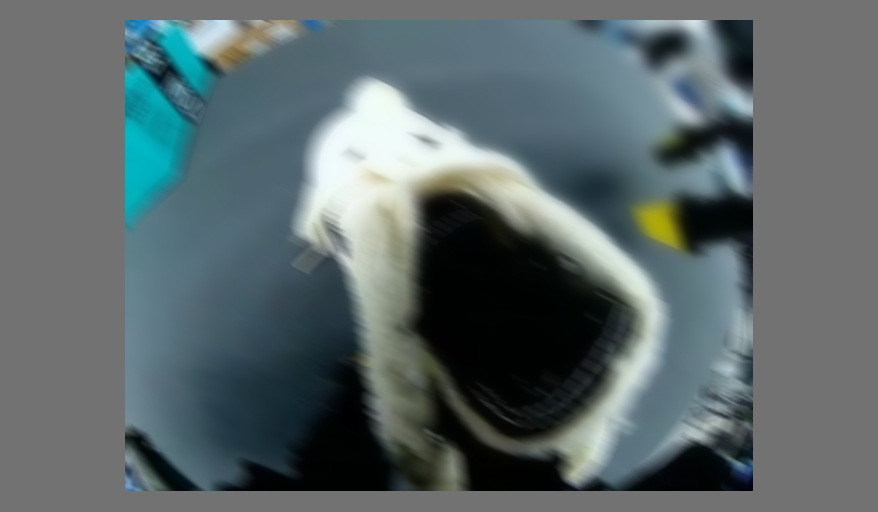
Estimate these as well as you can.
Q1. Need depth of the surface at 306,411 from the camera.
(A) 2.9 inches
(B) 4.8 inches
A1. B

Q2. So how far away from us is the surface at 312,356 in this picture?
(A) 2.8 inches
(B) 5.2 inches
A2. B

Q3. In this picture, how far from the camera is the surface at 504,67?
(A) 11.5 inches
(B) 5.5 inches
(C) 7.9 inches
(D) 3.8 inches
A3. C

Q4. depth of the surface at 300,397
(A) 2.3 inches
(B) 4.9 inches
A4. B

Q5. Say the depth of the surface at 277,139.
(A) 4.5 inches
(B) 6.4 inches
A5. B

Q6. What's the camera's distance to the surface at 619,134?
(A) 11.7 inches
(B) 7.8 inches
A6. B

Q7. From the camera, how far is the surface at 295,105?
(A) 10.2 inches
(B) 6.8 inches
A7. B

